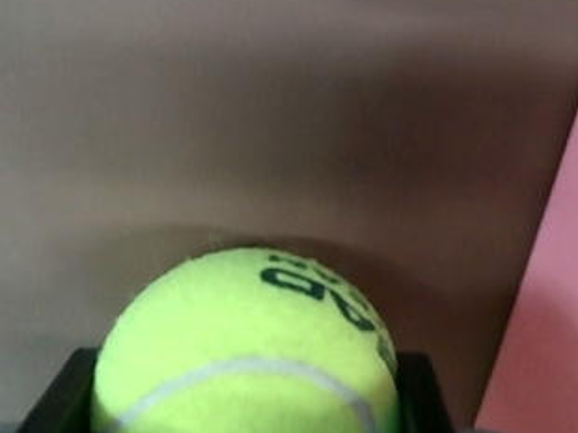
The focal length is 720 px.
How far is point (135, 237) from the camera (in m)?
0.16
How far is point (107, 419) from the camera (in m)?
0.13
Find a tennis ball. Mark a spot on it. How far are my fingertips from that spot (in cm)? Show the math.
Where the fingertips would meet: at (255, 387), depth ~ 16.4 cm
Tennis ball: at (247, 405), depth ~ 12.3 cm
Forward = object depth - fingertip depth = 12.3 - 16.4 = -4.1 cm
Right of the fingertips ~ 0.1 cm
Down from the fingertips ~ -1.2 cm
Distance = sqrt(forward**2 + right**2 + down**2) = sqrt((-4.1)**2 + 0.1**2 + (-1.2)**2) = 4.3 cm
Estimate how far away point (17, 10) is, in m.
0.14
